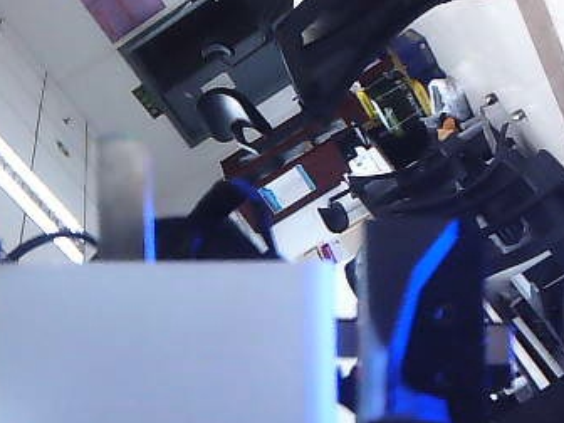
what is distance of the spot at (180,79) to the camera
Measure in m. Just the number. 6.51
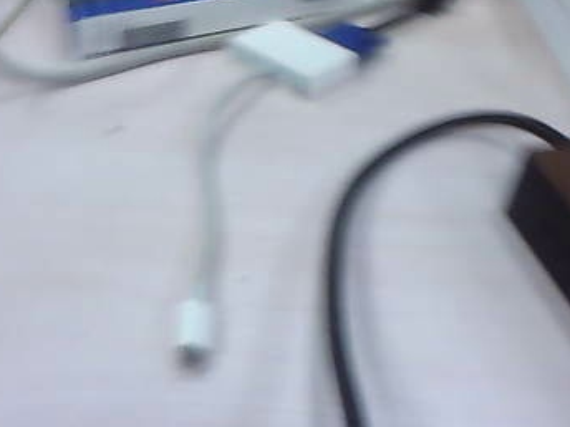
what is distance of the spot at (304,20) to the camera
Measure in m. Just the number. 0.45
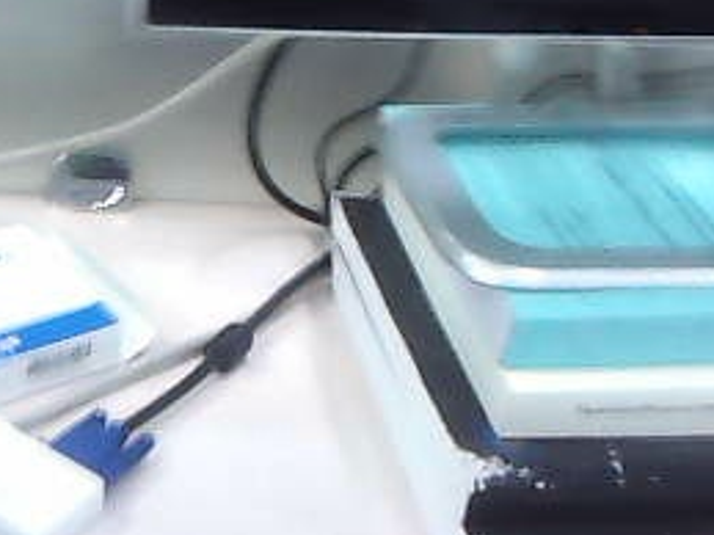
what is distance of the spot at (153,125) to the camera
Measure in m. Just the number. 0.66
